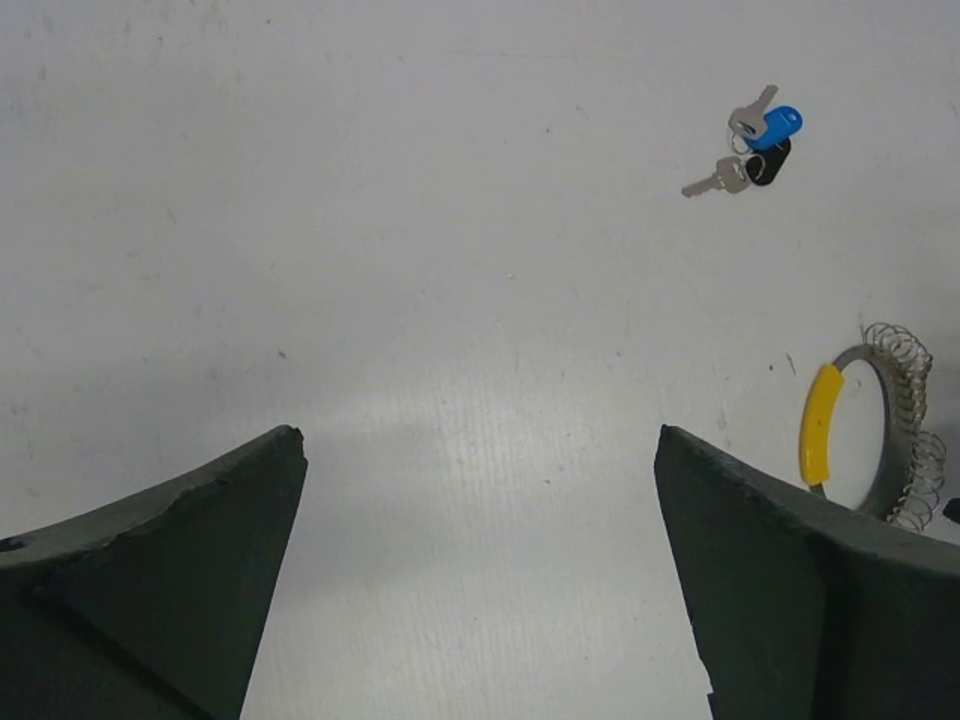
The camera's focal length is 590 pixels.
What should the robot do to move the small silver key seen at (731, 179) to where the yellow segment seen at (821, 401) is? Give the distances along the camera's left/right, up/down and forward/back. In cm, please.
5.8 to the right, then 14.9 down, then 0.5 back
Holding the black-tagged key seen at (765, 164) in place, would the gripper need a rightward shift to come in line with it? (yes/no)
yes
